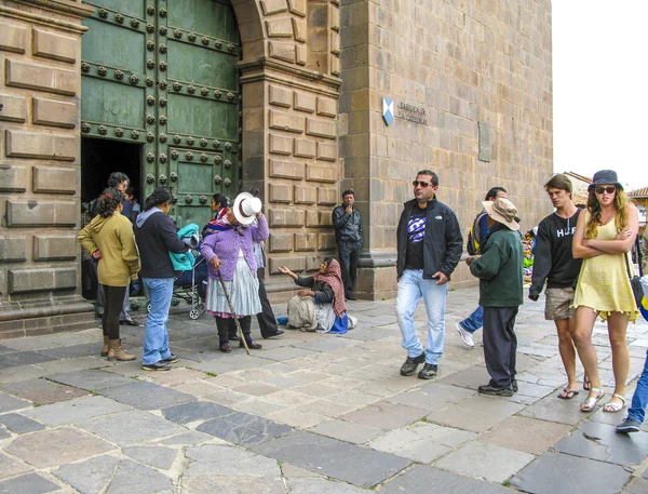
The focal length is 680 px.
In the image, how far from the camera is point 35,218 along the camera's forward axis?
766 cm

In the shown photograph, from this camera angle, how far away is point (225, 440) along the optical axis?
441 centimetres

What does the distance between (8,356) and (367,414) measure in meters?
3.74

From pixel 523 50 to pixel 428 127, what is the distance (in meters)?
6.03

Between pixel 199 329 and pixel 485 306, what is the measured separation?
4047 millimetres

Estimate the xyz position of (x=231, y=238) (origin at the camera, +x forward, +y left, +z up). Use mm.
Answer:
(7176, 981, 92)

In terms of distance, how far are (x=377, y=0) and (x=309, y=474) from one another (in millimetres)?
10050

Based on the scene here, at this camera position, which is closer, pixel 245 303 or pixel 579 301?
pixel 579 301

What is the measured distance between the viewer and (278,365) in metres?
6.57

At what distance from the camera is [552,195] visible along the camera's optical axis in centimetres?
556

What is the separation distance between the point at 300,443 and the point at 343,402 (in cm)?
103

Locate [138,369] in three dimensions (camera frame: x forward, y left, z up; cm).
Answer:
(631, 173, -114)

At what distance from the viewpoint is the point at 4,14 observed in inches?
293

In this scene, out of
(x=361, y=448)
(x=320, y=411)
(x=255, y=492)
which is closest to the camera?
(x=255, y=492)

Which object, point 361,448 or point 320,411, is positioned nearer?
point 361,448

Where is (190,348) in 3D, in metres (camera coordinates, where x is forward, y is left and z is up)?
(7.30, 1.44, -1.10)

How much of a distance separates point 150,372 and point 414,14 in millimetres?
9547

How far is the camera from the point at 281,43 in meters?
10.9

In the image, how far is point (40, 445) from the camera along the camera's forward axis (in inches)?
164

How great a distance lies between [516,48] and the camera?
17469mm

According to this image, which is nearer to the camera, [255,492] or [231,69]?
[255,492]

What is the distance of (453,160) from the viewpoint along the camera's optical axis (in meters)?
14.5

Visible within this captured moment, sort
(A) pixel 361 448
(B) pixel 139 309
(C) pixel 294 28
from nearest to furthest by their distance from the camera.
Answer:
(A) pixel 361 448
(B) pixel 139 309
(C) pixel 294 28
